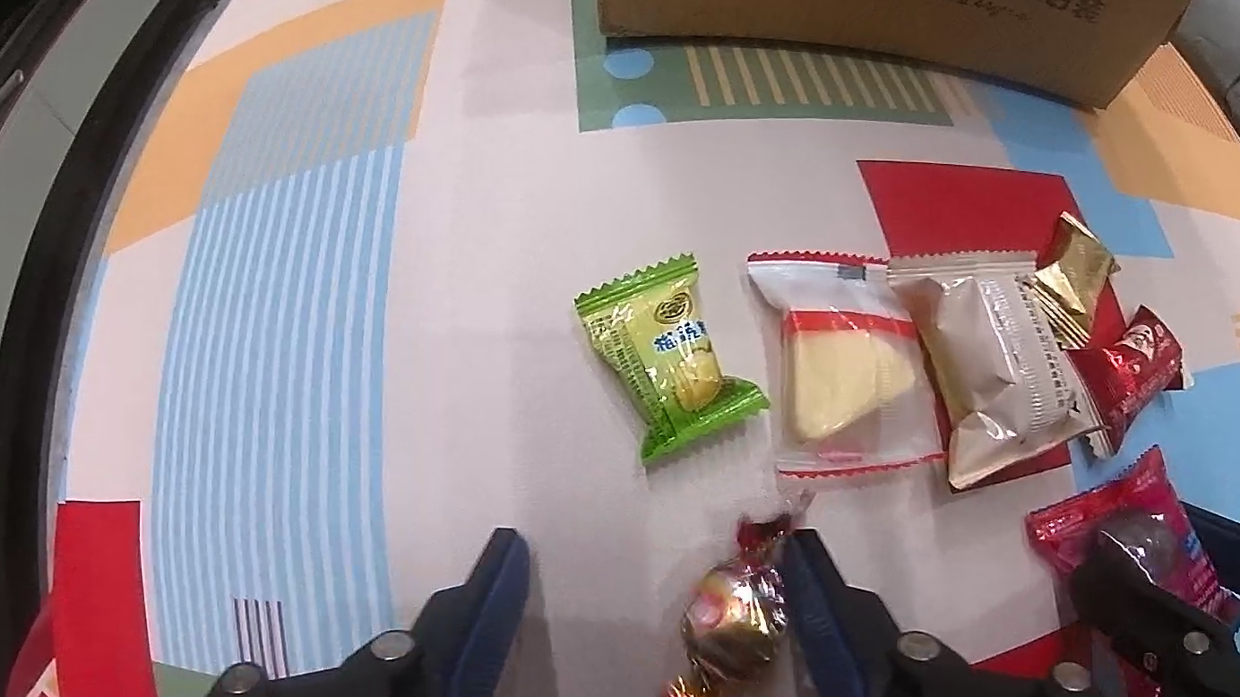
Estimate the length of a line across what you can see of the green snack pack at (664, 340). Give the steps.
Physical size: about 4.2 cm
Edge pixels: (634, 273), (706, 434)
Size in pixels = sqrt((706 - 634)^2 + (434 - 273)^2) = 176 px
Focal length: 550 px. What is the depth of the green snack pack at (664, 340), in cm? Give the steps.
Distance = focal length * physical size / size in pixels = 550 * 4.2 / 176 = 13.1 cm
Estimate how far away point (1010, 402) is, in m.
0.105
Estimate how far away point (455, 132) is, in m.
0.156
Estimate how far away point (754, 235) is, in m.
0.145
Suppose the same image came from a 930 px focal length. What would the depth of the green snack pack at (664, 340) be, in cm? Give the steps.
Distance = focal length * physical size / size in pixels = 930 * 4.2 / 176 = 22.2 cm
